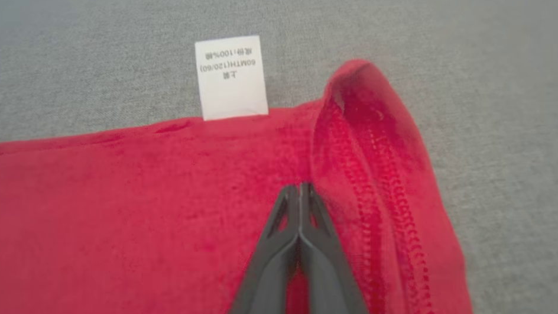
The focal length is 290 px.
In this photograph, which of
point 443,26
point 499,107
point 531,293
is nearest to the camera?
point 531,293

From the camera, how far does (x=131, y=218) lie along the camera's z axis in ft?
0.340

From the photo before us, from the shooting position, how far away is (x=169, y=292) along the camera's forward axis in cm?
9.0

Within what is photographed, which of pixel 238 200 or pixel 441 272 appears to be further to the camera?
pixel 238 200

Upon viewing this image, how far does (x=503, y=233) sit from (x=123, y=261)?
0.123 metres

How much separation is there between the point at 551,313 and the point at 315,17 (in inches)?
6.23

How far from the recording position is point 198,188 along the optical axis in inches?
4.20

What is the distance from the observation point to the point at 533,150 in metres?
0.102

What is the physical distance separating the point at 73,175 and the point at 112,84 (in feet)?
0.174

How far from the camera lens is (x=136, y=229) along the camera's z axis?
0.333ft

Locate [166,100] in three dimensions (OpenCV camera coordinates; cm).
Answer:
(-5.0, -2.5, 13.4)

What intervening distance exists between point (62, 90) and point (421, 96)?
0.561ft

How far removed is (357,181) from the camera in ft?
0.324

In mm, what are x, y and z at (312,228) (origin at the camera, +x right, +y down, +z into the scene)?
(9, 20, 79)

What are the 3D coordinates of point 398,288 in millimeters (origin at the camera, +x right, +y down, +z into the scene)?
(34, 38, 81)

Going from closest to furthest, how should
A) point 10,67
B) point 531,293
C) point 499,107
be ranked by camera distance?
point 531,293 → point 499,107 → point 10,67

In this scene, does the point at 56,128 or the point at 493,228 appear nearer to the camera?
the point at 493,228

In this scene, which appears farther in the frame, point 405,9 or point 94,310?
point 405,9

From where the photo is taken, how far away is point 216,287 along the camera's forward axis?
8.9cm

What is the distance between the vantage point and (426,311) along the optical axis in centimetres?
7.8

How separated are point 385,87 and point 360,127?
20 millimetres

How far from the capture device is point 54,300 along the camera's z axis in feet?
0.300

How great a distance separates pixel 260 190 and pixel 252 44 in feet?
0.178
